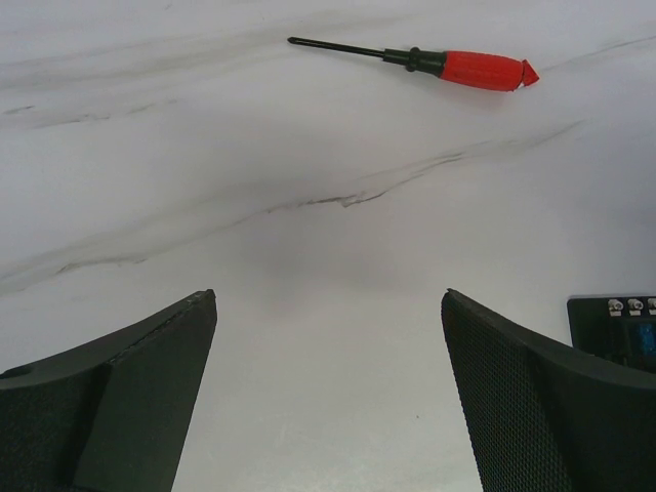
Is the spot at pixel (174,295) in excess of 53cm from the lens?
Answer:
no
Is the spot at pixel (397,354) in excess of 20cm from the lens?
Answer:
yes
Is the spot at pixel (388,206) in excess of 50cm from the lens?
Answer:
no
